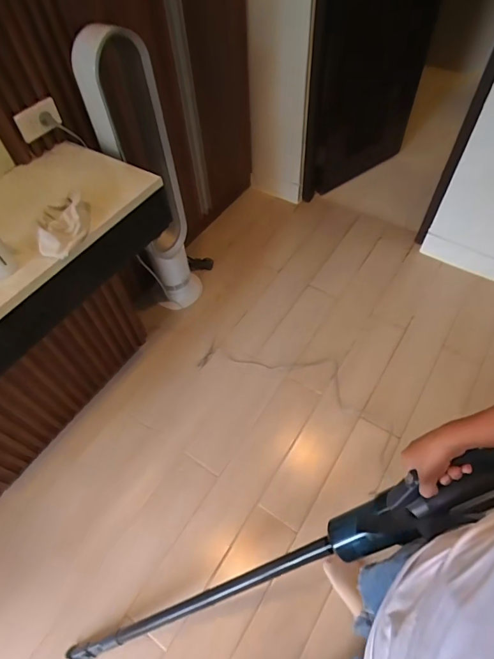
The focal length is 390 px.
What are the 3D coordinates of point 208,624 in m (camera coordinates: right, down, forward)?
(-0.106, 0.809, 1.073)

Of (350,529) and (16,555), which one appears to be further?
(16,555)

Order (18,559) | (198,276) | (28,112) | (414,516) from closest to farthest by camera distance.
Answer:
(414,516)
(28,112)
(18,559)
(198,276)

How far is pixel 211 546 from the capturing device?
1271mm

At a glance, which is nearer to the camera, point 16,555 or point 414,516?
point 414,516

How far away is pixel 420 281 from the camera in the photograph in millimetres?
1846

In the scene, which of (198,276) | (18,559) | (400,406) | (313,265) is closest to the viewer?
(18,559)

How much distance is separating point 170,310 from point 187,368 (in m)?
0.290

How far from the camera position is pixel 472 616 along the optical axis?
249 mm

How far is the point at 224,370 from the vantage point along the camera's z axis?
148.7 cm

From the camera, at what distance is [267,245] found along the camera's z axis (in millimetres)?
1874

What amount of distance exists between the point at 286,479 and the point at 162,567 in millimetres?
486

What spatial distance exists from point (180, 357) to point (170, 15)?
1.162 metres

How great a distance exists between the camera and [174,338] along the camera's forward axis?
5.197 feet

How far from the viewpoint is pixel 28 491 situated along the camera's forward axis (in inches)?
48.41

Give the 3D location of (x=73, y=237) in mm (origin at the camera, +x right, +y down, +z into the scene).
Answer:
(-376, -199, 844)

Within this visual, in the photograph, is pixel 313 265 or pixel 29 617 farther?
pixel 313 265

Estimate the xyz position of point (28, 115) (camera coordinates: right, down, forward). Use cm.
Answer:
(-57.1, -55.9, 102.1)

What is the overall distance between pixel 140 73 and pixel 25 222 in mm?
526

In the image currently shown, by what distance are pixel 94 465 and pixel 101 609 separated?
40.3cm

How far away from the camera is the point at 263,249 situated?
1858 mm

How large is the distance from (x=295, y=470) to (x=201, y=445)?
347 millimetres

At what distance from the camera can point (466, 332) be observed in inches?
60.58
